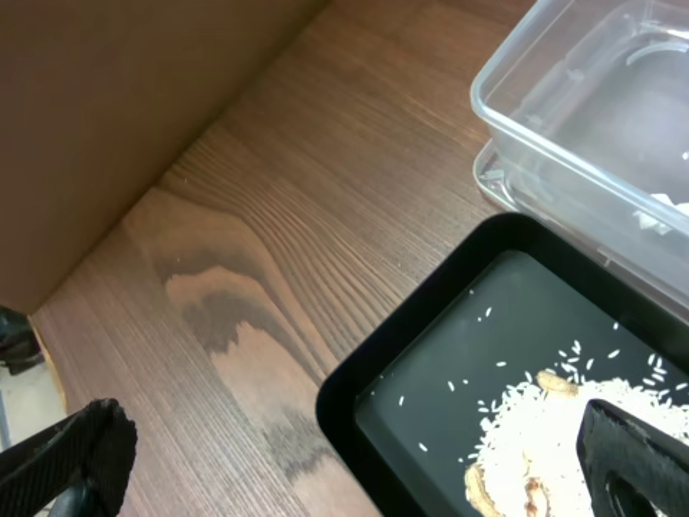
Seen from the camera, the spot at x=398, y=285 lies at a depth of 35.1 centimeters.
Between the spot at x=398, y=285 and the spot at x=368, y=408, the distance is 9.2 centimeters.
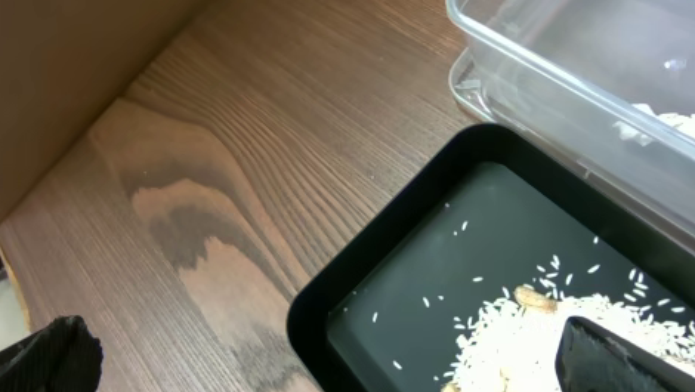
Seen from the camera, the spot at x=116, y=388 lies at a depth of 37.8 centimeters.
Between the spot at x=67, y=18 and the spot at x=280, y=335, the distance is 34.2 centimeters.
